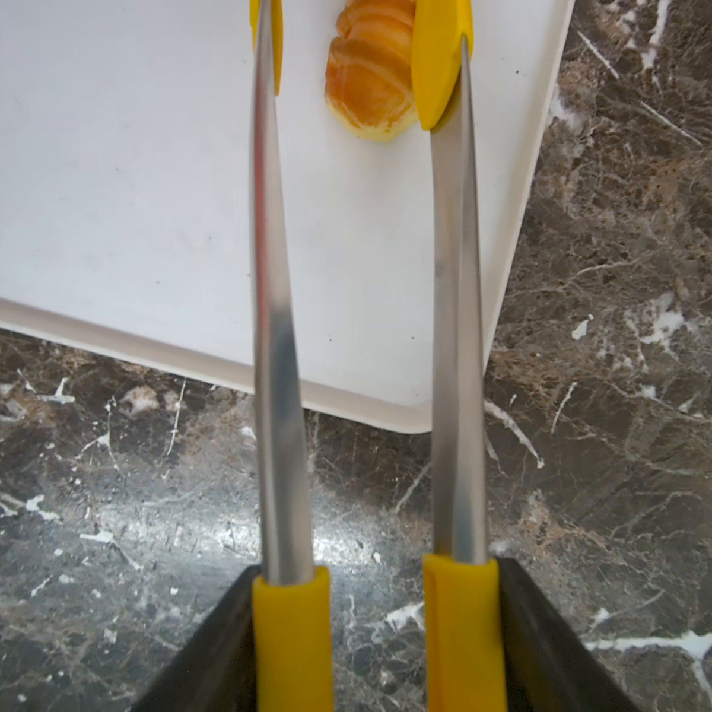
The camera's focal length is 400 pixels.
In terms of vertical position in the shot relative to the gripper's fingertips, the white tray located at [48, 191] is further up.
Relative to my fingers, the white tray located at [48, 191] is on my left.
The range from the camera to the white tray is 17.5 cm.
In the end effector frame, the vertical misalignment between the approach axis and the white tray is 6.9 cm up.
